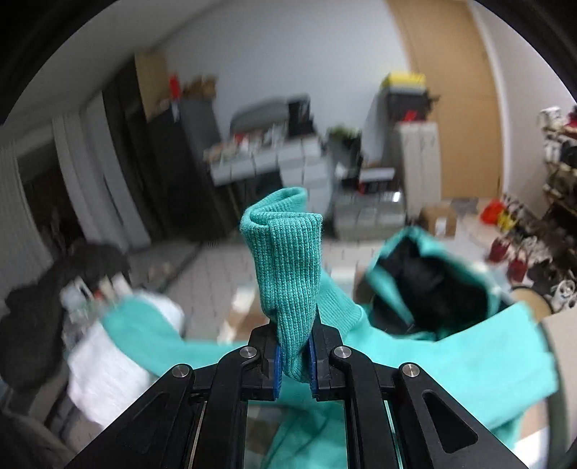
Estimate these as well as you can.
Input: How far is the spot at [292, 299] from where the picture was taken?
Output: I'd say 0.08 meters.
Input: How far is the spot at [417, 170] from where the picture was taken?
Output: I'd say 1.15 meters.
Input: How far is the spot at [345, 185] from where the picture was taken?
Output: I'd say 1.33 meters.
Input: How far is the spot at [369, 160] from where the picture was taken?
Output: I'd say 1.51 meters.
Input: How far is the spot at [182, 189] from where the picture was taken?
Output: I'd say 1.65 meters.
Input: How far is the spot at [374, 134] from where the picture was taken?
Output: I'd say 1.49 meters.
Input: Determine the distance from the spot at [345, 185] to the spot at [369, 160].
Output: About 0.40 meters, straight-line.
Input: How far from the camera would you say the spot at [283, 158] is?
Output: It's 1.37 meters away.
